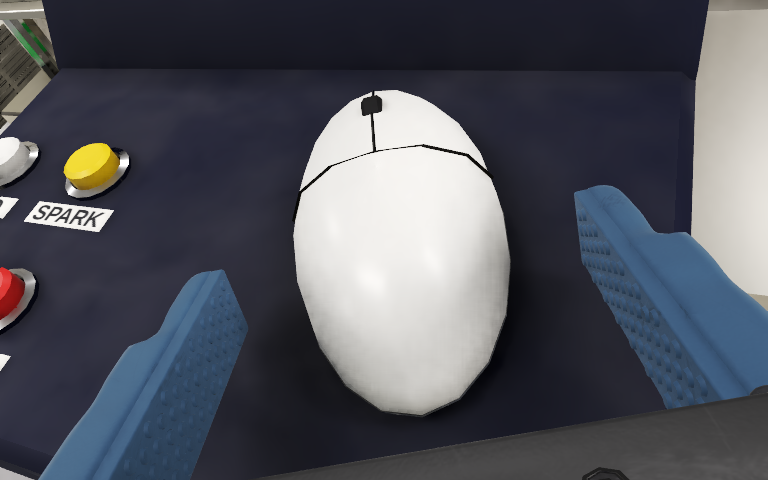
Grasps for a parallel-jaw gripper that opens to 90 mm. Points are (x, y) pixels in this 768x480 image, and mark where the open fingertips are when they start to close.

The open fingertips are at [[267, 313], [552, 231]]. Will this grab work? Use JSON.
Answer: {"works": true}

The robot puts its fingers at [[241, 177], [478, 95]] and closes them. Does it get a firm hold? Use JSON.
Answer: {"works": false, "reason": "slips"}

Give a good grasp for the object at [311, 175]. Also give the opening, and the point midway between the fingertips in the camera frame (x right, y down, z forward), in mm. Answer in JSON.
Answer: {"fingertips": [[269, 288], [539, 203]], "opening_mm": 82, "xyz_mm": [6, 2, 169]}

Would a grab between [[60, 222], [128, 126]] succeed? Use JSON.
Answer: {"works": true}

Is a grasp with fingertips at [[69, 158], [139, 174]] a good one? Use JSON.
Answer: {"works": true}

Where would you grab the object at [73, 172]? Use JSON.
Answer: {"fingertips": [[52, 205], [143, 140]]}

